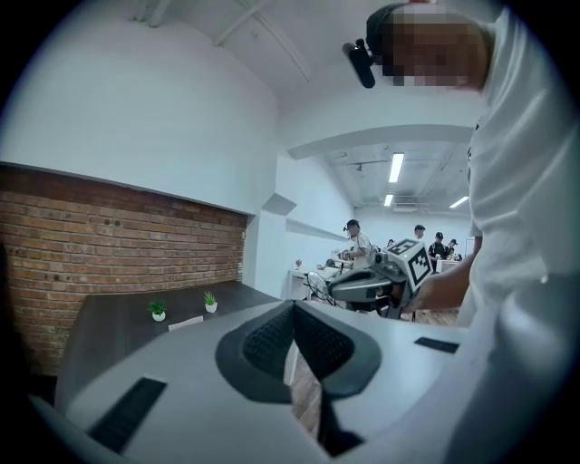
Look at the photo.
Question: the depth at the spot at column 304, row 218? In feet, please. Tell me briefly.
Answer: The depth is 7 feet.

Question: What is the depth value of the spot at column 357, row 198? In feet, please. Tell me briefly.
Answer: 16 feet, roughly.

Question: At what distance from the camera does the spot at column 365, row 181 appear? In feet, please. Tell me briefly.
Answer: Somewhere near 12 feet.

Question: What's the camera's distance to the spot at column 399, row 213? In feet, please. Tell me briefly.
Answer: 15 feet, roughly.

